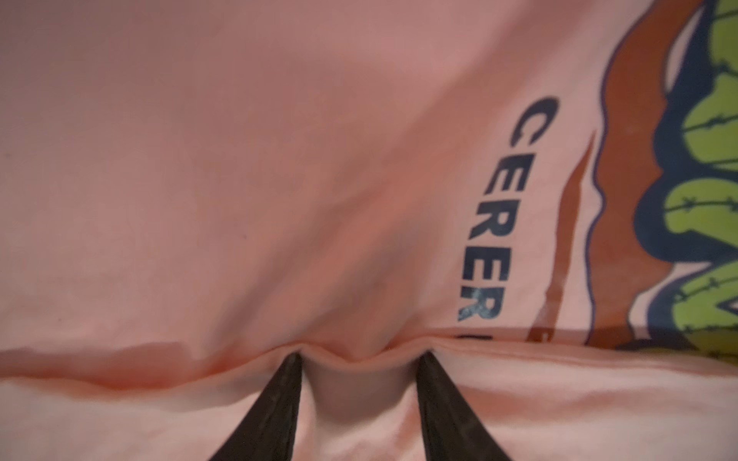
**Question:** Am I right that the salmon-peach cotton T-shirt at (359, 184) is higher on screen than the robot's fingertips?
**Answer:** Yes.

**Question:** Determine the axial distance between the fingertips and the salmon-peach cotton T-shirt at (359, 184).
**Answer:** Looks like 14mm.

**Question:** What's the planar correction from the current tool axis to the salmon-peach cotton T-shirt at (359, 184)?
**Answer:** The gripper should go 1mm to the right and 62mm up.

